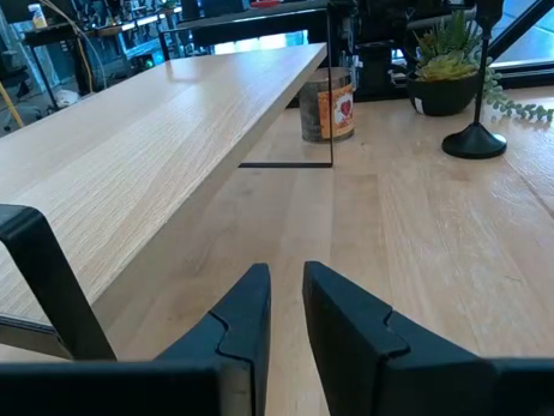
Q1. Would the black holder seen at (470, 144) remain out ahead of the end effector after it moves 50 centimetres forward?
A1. no

